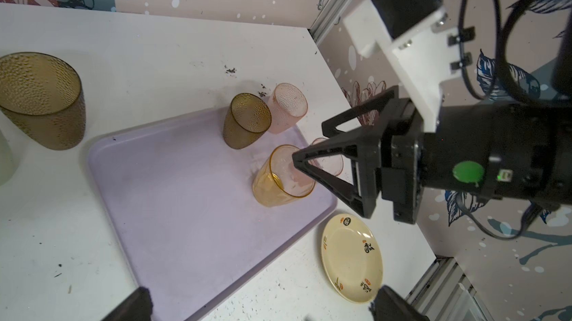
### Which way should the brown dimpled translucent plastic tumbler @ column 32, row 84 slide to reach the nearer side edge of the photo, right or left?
left

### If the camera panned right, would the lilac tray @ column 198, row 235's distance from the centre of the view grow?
yes

